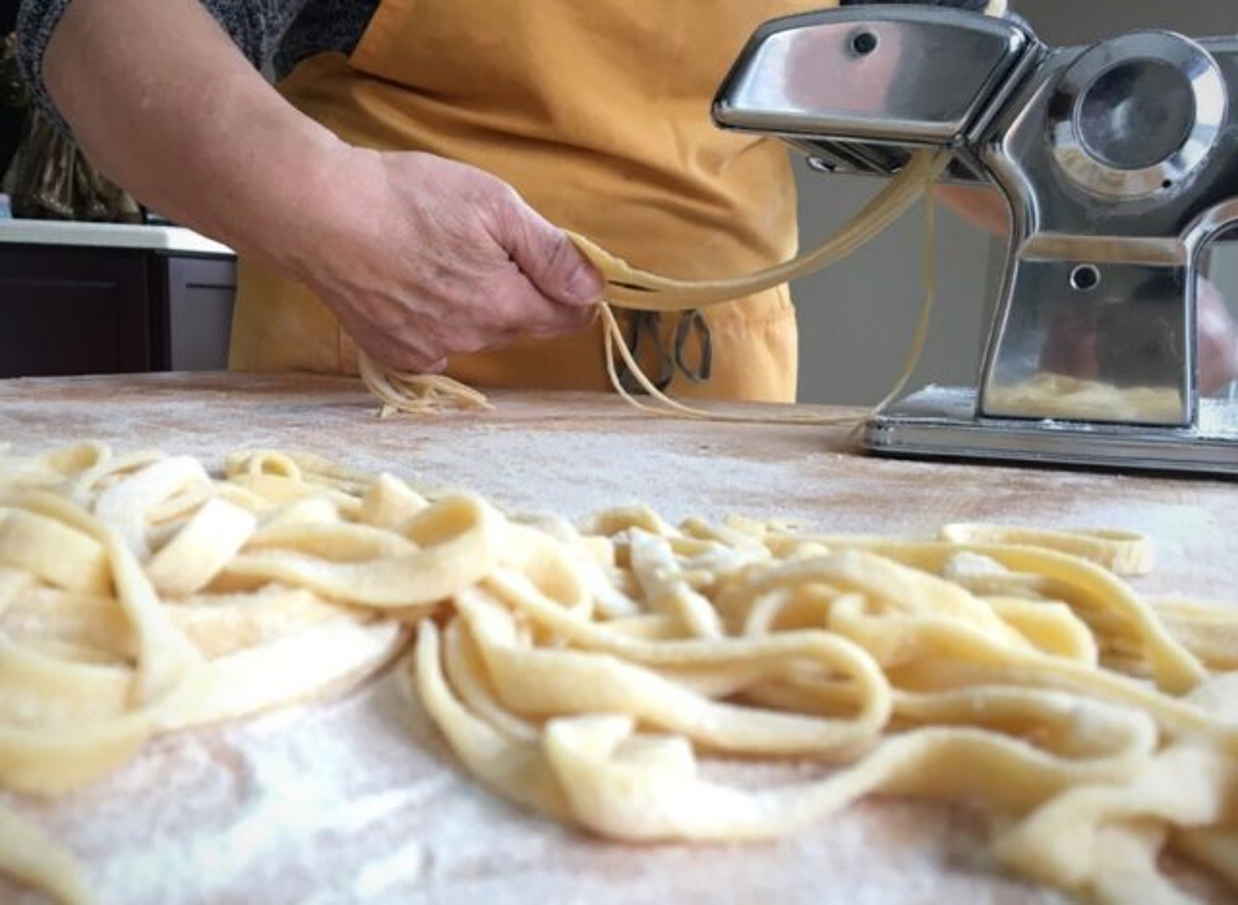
**Question:** Which one is more in the foreground, the spot at (1030, 256) or the spot at (250, 571)?
**Answer:** The spot at (250, 571).

**Question:** Could you check if the knob on pasta machine at pixel (1136, 115) is closer to the camera than 1000 millimeters?
**Answer:** Yes.

**Question:** Kindly provide the distance between the spot at (1030, 256) and the knob on pasta machine at pixel (1136, 115).
**Answer:** 59 millimeters.

